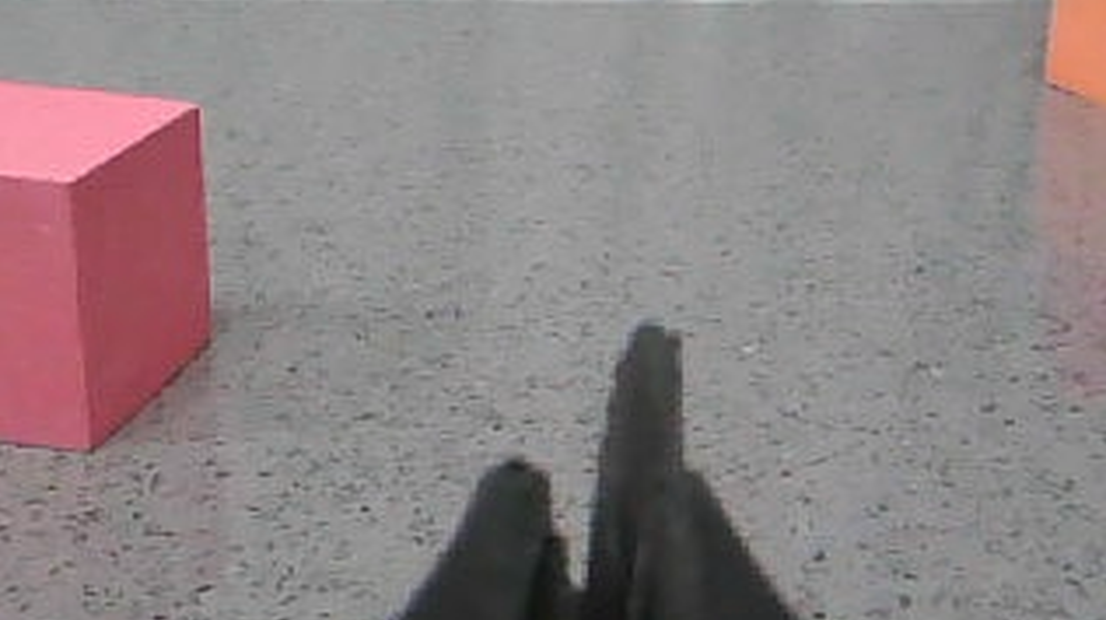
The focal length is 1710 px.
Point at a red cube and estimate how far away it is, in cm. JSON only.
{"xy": [5, 225], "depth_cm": 35.0}
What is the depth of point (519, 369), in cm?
40.6
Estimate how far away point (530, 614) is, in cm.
10.1
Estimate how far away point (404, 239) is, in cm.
48.7
